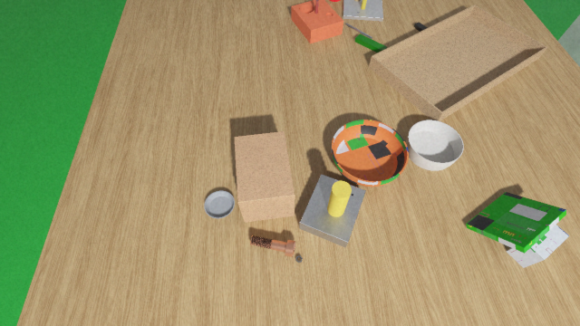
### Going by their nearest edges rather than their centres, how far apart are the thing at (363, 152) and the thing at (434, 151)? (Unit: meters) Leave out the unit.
0.010

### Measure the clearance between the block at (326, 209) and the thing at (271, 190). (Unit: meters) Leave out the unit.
0.016

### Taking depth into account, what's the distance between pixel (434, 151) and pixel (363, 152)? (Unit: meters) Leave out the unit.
0.133

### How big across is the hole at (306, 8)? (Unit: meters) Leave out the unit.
0.037

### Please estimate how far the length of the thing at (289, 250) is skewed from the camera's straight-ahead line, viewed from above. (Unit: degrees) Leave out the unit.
77

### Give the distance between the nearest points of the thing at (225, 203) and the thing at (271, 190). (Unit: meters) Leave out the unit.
0.013

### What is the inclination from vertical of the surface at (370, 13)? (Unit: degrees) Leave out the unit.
88

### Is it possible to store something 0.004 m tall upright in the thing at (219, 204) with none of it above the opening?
yes

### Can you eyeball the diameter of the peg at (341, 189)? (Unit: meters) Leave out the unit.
0.028

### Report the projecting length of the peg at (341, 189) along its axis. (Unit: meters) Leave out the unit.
0.069

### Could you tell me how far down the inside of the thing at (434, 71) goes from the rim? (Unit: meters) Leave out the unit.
0.028

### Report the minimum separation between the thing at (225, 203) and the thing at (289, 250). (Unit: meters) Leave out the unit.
0.055

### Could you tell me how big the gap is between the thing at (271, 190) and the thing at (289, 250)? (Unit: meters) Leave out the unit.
0.028

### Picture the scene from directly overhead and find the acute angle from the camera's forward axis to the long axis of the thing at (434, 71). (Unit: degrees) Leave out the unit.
56

